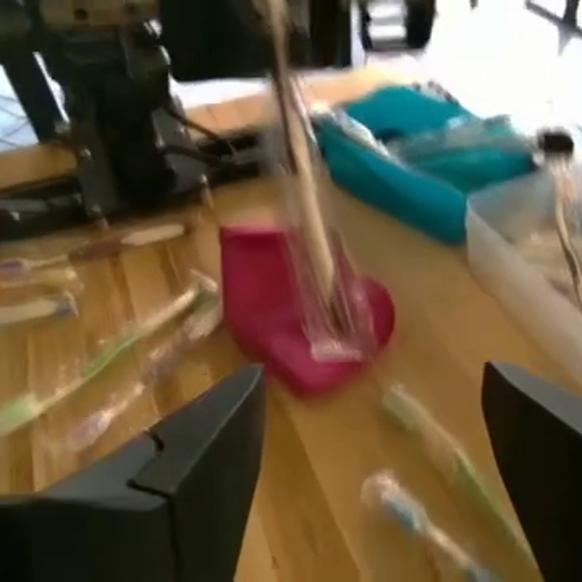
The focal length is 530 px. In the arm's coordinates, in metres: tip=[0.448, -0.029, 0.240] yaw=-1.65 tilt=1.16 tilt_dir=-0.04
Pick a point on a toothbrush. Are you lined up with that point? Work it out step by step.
Toothbrush: at (385, 495)
Where the gripper would land if lowered straight down: below the image
Gap right in the image ≈ 0.002 m
Gap up in the image ≈ 0.080 m
Image right, in the arm's axes = (cos(yaw), sin(yaw)) = (cos(-1.65), sin(-1.65)) = (-0.079, -0.997)
Image up, in the arm's axes = (-sin(yaw), cos(yaw)) = (0.997, -0.079)
Move = gap right × image right + gap up × image up = 0.002 × (-0.079, -0.997) + 0.080 × (0.997, -0.079) = (0.080, -0.008) m
New position = tip + move = (0.448, -0.029) + (0.080, -0.008) = (0.528, -0.037) m
Length of the move = √(0.080² + (-0.008)²) = 0.080 m
Lined up (within 0.02 m)? 0.080 ≥ 0.02, so no
